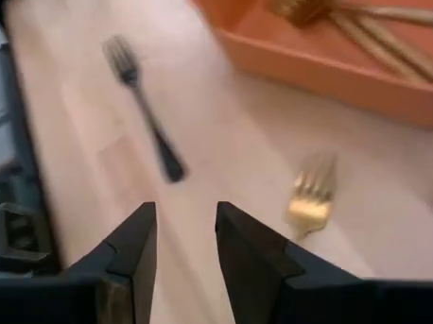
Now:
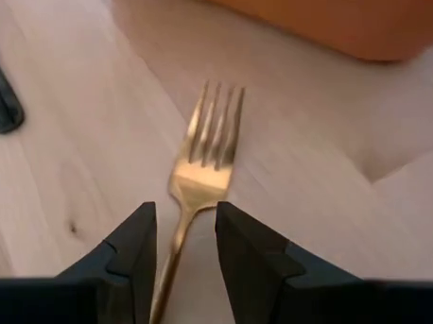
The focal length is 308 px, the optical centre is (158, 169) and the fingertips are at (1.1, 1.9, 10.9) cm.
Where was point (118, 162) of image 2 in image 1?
[250, 201]
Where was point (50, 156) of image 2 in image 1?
[206, 197]
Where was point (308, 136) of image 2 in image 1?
[387, 182]
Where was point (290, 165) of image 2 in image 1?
[374, 202]
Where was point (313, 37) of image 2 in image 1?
[386, 114]
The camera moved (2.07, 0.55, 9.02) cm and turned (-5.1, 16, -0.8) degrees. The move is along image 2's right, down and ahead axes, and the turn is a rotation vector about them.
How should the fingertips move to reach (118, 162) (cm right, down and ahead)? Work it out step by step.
Match in image 1: (250, 201)
Lens distortion: small
Corrected for the turn = (250, 201) rotated by (5.1, -16, 0.8) degrees = (161, 173)
Parallax in x = 161 - 118 = 43 px
Pixels from centre = 161 - 158 = 3 px
Depth = (focal length * move right - pixels from centre * move ahead) / parallax = (308 * 2.07 - 3 * 9.02) / 43 = (637.56 - 27.06) / 43 = 610.5 / 43 = 14.2 cm
Right of the camera = (x - centre x) * depth / focal length = (118 - 158) * 14.2 / 308 = -1.8 cm
Down from the camera = (y - centre y) * depth / focal length = (162 - 169) * 14.2 / 308 = -0.3 cm
Offset = (right, down, depth) - fingertips = (-1.8, -0.3, 14.2) - (1.1, 1.9, 10.9) = (-2.9, -2.2, 3.3) cm
Would closing now pinch that exact spot? no
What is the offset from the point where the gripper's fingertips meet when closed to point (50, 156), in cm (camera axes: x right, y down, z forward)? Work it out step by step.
Match in image 1: (206, 197)
Lens distortion: small
Corrected for the turn = (206, 197) rotated by (5.1, -16, 0.8) degrees = (119, 169)
Parallax in x = 119 - 50 = 69 px
Pixels from centre = 119 - 158 = -39 px
Depth = (focal length * move right - pixels from centre * move ahead) / parallax = (308 * 2.07 - (-39) * 9.02) / 69 = (637.56 - (-351.78)) / 69 = 989.34 / 69 = 14.3 cm
Right of the camera = (x - centre x) * depth / focal length = (50 - 158) * 14.3 / 308 = -5.0 cm
Down from the camera = (y - centre y) * depth / focal length = (156 - 169) * 14.3 / 308 = -0.6 cm
Offset = (right, down, depth) - fingertips = (-5.0, -0.6, 14.3) - (1.1, 1.9, 10.9) = (-6.1, -2.5, 3.4) cm
Would closing now pinch that exact spot? no
